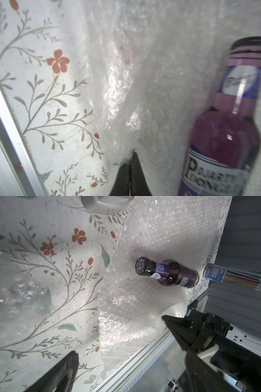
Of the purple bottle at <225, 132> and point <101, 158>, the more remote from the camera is point <101, 158>.
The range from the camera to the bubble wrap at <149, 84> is 11.7 cm.
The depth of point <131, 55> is 11.1 cm.
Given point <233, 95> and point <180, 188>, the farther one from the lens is point <180, 188>.
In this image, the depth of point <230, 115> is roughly 10.1 cm.
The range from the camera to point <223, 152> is 9.7 cm.
